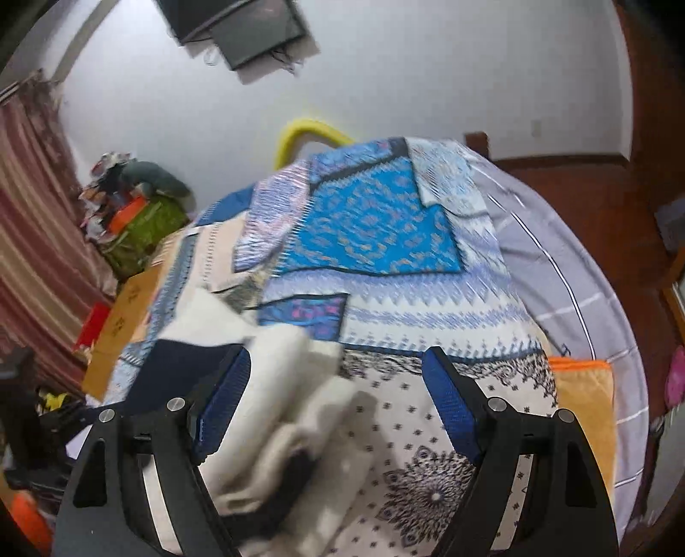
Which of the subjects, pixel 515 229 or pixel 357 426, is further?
pixel 515 229

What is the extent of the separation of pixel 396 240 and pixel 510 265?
176 mm

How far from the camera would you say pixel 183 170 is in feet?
4.563

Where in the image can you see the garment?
(296, 398)

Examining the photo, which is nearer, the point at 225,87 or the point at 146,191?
the point at 225,87

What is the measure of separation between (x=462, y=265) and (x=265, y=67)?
1309mm

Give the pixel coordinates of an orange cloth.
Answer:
(587, 398)

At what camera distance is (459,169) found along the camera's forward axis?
1.453 feet

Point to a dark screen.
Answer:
(240, 25)

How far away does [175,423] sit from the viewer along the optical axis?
0.060m

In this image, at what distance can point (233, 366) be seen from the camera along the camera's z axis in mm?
91

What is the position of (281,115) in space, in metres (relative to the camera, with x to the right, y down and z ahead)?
(-0.277, -0.873, 1.147)

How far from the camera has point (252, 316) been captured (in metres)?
0.330

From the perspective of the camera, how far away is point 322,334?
0.896ft

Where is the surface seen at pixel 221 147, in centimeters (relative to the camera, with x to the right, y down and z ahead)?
(-65.7, -79.2, 128.3)

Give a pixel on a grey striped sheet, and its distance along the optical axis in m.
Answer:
(556, 266), 0.268 m

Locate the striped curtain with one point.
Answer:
(30, 239)

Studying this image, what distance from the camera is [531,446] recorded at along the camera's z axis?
0.052 meters

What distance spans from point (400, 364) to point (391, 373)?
0.041ft

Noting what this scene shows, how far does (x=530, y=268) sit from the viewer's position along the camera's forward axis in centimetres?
29.3

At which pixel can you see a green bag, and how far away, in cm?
(145,231), 128.8 cm

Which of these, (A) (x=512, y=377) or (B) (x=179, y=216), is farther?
(B) (x=179, y=216)

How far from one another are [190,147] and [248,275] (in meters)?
1.320
